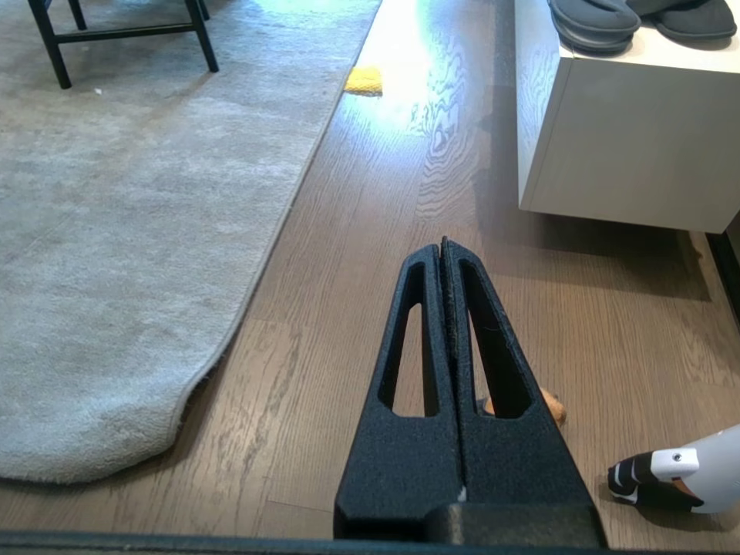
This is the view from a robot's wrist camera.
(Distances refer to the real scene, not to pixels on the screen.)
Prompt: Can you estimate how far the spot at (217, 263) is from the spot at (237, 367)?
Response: about 23.9 cm

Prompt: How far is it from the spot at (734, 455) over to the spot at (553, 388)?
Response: about 28.5 cm

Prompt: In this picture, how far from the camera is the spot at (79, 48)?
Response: about 155.3 cm

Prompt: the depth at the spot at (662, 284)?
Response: about 94.9 cm

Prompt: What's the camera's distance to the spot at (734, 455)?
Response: about 54.7 cm

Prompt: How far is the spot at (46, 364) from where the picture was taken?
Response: about 84.4 cm

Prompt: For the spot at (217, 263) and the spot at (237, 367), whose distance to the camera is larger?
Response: the spot at (217, 263)

